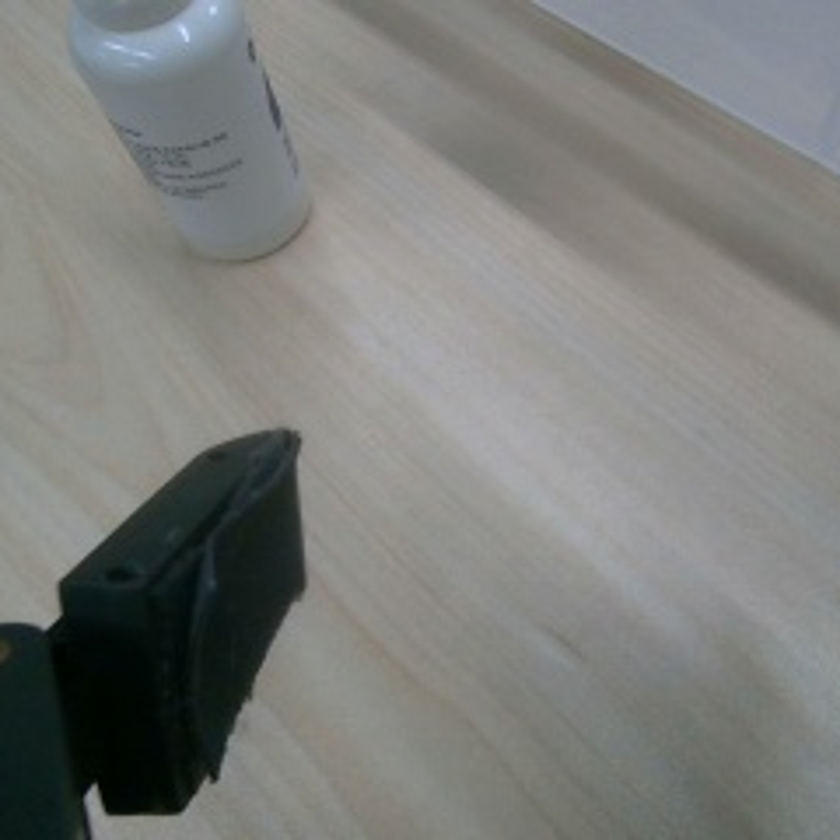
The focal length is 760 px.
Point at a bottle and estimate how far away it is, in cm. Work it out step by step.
Pixel: (194, 127)
Endpoints: (125, 144), (270, 92)
Size in pixels = √((270 − 125)² + (144 − 92)²) = 154 px
True size ≈ 2.9 cm
Distance from the camera = focal length × true size / size in pixels = 760 × 2.9 / 154 = 14.3 cm
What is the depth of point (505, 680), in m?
0.129
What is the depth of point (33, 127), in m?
0.194
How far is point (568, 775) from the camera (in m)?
0.122
